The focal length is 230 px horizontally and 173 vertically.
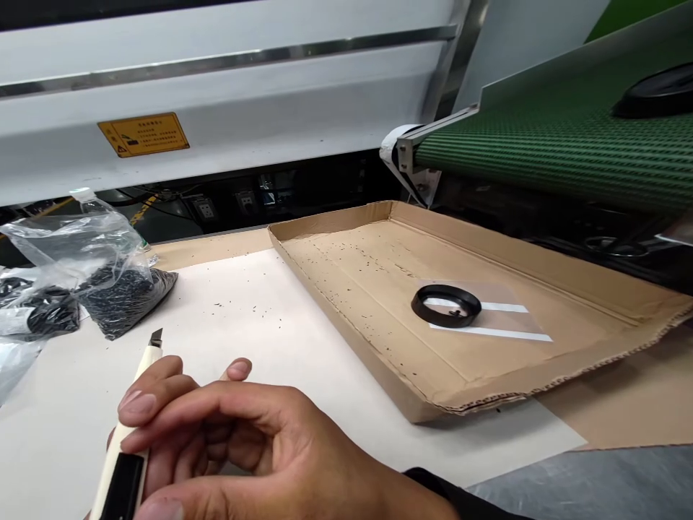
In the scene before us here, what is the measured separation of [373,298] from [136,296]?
36.4cm

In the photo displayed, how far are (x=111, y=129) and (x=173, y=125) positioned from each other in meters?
0.114

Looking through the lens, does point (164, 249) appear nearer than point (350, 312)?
No

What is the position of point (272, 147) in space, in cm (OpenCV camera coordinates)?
(-16.1, -33.3, 47.6)

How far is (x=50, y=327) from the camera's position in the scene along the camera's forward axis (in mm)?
244

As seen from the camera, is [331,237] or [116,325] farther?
[331,237]

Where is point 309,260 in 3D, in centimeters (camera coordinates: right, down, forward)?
(-7.3, 0.0, 44.9)

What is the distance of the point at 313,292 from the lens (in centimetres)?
37.0

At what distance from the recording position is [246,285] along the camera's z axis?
1.256 ft

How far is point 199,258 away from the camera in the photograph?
0.452 metres

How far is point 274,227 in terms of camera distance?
0.454 metres

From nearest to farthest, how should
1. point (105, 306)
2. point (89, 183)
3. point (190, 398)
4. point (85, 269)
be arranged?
point (190, 398) < point (105, 306) < point (85, 269) < point (89, 183)

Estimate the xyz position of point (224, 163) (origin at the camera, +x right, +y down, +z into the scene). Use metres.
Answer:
(-0.270, -0.294, 0.462)

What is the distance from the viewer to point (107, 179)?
0.371 meters

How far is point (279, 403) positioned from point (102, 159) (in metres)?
0.628

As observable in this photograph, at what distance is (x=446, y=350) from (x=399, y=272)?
17.3 cm

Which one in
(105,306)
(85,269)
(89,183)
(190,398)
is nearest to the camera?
(190,398)

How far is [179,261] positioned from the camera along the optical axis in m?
0.438

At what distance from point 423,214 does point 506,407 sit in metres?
0.410

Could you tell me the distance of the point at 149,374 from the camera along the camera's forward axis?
117 mm

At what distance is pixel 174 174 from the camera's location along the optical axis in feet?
1.405

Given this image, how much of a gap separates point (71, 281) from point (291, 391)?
0.418 m

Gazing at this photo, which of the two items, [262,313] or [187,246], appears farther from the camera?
[187,246]
